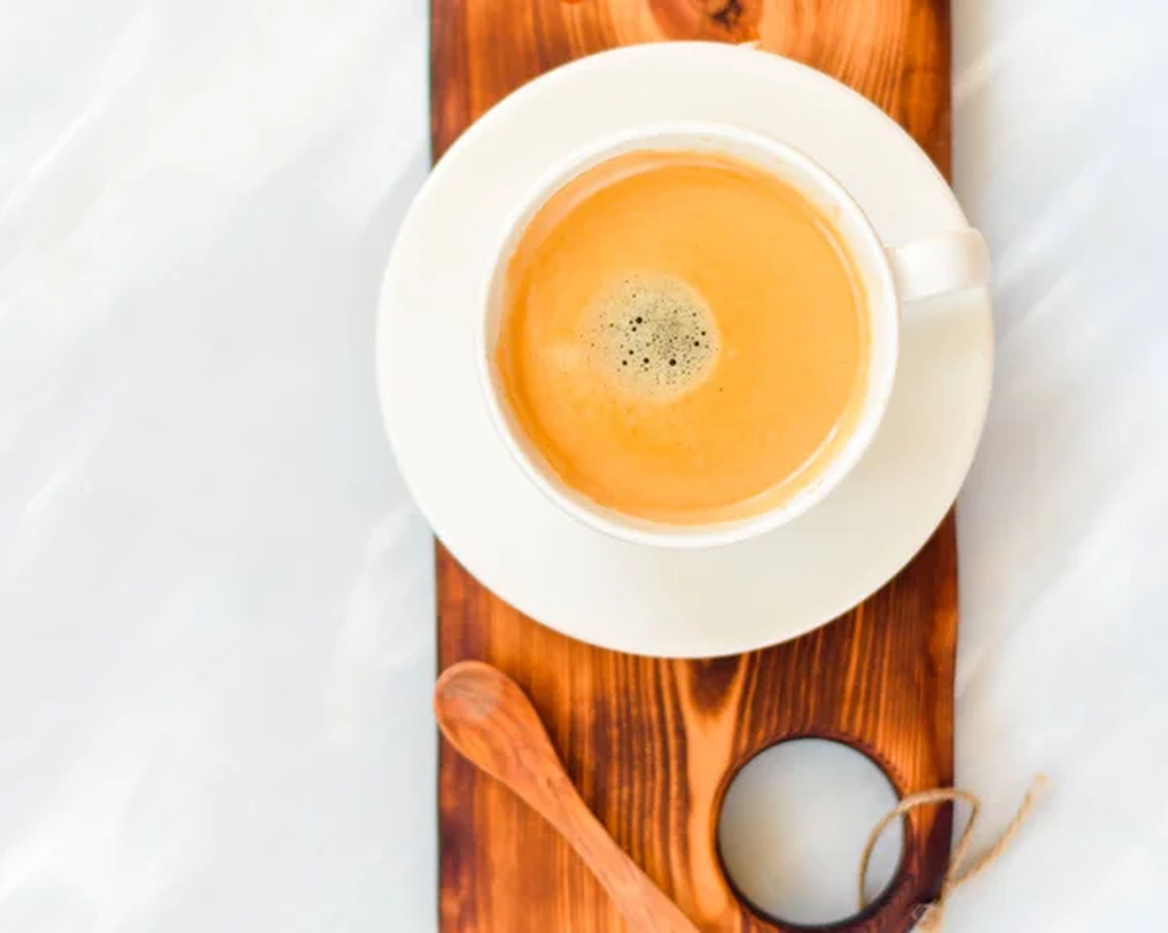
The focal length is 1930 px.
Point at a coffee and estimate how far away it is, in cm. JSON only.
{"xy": [682, 335], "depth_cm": 44.7}
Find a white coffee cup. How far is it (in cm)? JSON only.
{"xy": [873, 267], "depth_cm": 42.3}
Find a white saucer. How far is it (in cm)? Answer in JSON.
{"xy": [577, 552], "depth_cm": 45.4}
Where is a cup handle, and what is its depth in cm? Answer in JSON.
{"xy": [939, 263], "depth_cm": 41.3}
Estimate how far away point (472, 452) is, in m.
0.454
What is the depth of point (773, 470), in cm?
44.9
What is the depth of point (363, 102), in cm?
52.3
